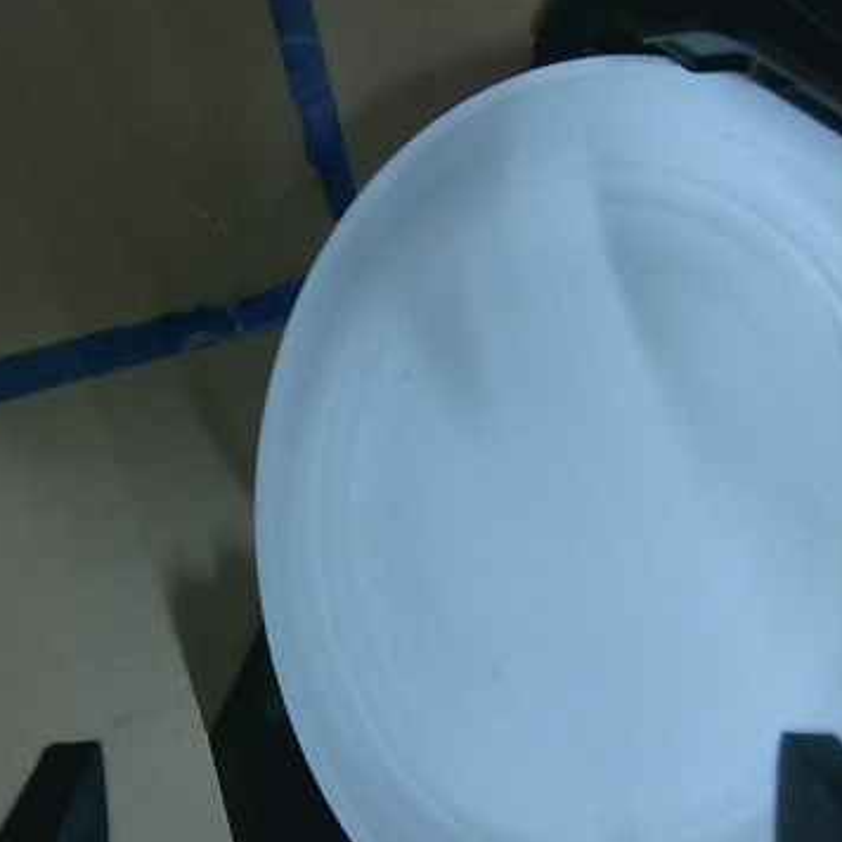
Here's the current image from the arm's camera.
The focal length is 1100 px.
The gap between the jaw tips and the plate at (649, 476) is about 13 cm.
